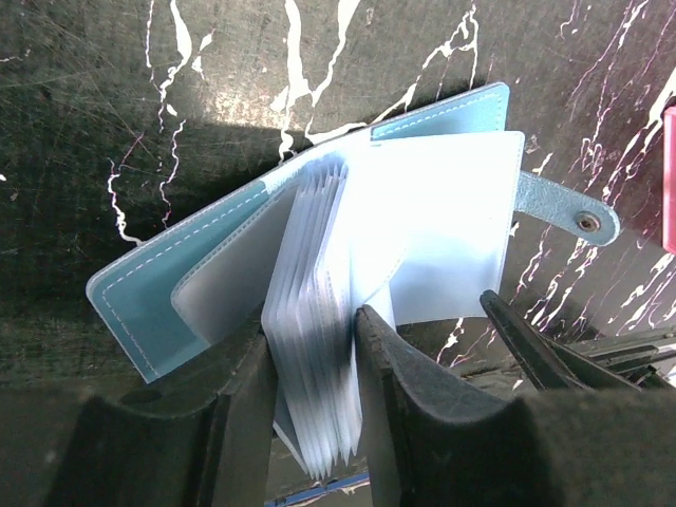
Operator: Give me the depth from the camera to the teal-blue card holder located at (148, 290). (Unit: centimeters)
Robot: 13.8 centimeters
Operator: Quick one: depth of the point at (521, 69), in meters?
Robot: 0.178 meters
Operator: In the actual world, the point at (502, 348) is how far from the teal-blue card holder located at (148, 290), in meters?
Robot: 0.245 meters
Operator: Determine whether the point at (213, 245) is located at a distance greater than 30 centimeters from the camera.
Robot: no
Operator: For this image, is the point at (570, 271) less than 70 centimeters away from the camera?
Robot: yes
